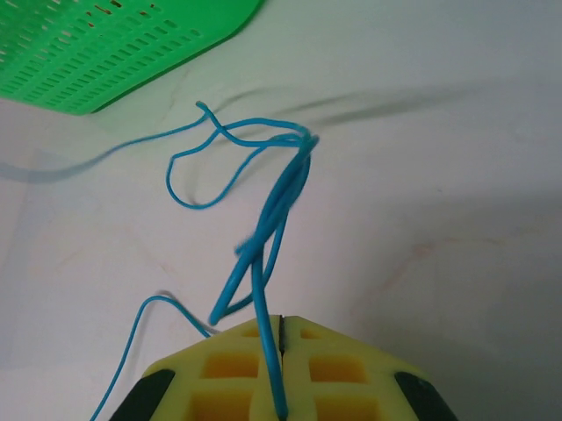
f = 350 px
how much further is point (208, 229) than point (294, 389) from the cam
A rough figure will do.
0.10 metres
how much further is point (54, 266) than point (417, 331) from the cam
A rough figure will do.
0.14 metres
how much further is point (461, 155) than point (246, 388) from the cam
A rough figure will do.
0.05 metres
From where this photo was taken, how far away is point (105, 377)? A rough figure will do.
0.18 metres
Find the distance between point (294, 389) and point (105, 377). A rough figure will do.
0.16 metres
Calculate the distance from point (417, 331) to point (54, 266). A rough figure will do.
0.24 metres
